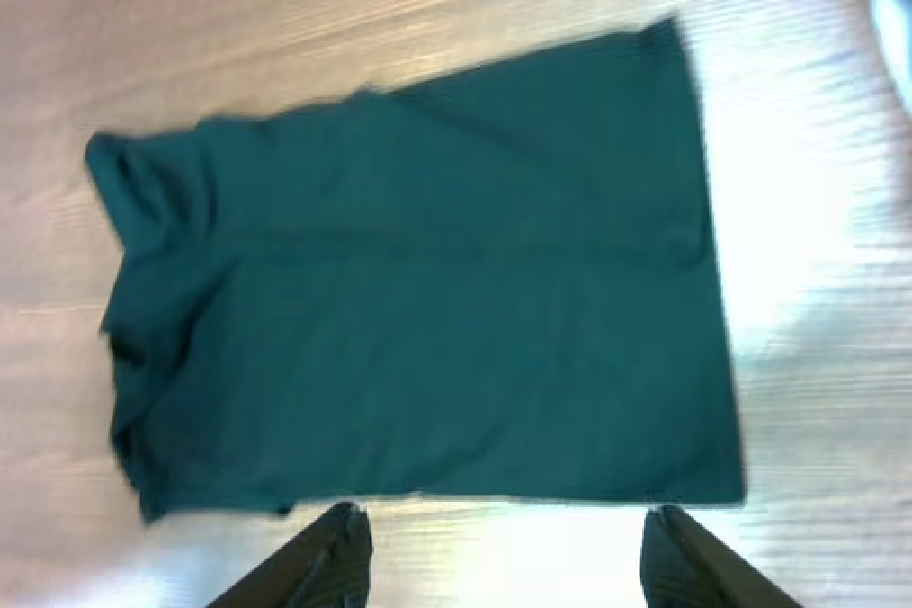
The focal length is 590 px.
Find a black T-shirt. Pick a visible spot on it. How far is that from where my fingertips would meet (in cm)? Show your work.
Where the fingertips would meet: pixel (502, 535), depth: about 9.5 cm
Black T-shirt: pixel (414, 317), depth: about 47.6 cm
Forward = object depth - fingertip depth = 47.6 - 9.5 = 38.1 cm
Right of the fingertips: about -7.3 cm
Down from the fingertips: about -3.8 cm
Total distance = sqrt(forward^2 + right^2 + down^2) = sqrt(38.1^2 + (-7.3)^2 + (-3.8)^2) = 39.0 cm
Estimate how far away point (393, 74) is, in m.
0.476
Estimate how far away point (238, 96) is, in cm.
53.0
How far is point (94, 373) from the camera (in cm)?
60.5
